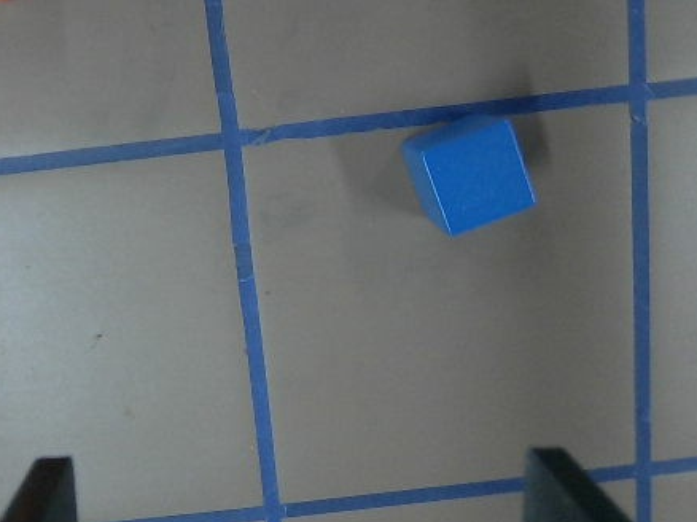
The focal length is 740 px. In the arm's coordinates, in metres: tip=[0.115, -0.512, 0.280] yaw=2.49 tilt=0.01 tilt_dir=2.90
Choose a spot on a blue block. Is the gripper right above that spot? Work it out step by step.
Blue block: pixel (465, 166)
Spot straight below the gripper: (258, 248)
Gap right in the image: about 0.107 m
Gap up in the image: about 0.050 m
Image right, in the arm's axes = (cos(yaw), sin(yaw)) = (cos(2.49), sin(2.49)) = (-0.795, 0.606)
Image up, in the arm's axes = (-sin(yaw), cos(yaw)) = (-0.606, -0.795)
Move = gap right * image right + gap up * image up = 0.107 * (-0.795, 0.606) + 0.050 * (-0.606, -0.795) = (-0.115, 0.025) m
Target = tip + move = (0.115, -0.512) + (-0.115, 0.025) = (0.000, -0.487) m
Length of the move = sqrt((-0.115)^2 + 0.025^2) = 0.118 m
Lined up (within 0.02 m)? 0.118 >= 0.02, so no
